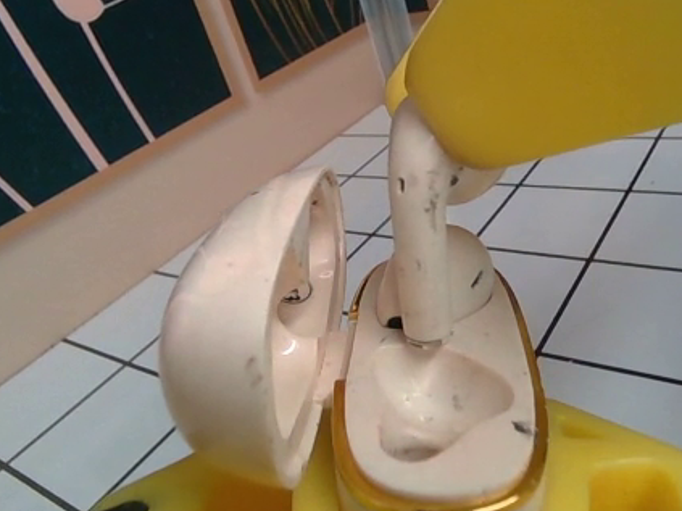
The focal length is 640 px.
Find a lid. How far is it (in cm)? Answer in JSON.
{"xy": [253, 344], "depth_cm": 5.4}
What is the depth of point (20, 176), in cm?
51.2
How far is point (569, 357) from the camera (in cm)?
38.2
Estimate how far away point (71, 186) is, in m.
0.547
